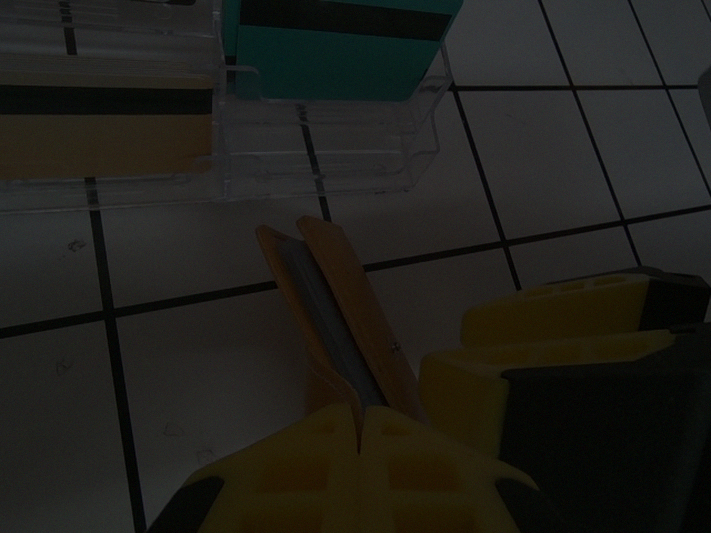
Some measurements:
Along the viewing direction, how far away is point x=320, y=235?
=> Point x=320, y=235 sits about 14.1 cm away.
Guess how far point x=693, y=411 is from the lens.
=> I'd estimate 7.7 cm.
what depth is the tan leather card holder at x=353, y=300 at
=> 13.8 cm.
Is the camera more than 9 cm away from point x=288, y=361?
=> yes
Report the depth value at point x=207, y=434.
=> Close to 17.4 cm.
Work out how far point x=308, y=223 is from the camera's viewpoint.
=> Depth: 13.9 cm.
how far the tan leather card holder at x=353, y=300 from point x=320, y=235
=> My estimate is 2.3 cm.
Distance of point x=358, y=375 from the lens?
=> Depth: 12.9 cm.
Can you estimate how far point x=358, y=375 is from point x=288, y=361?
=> Around 7.0 cm.
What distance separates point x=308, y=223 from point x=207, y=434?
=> Roughly 9.8 cm in a straight line.
